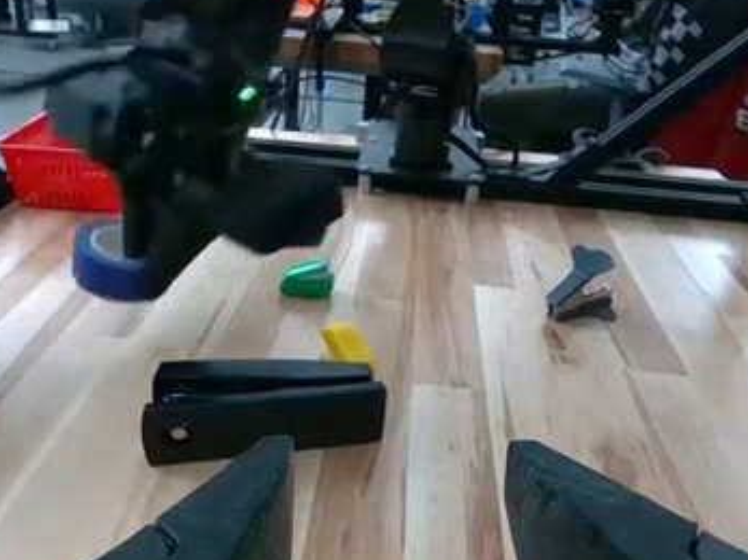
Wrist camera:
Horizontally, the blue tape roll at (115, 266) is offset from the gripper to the left.
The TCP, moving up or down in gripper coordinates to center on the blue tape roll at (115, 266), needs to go 3.1 cm down.
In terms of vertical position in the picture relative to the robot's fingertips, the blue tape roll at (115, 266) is further up.
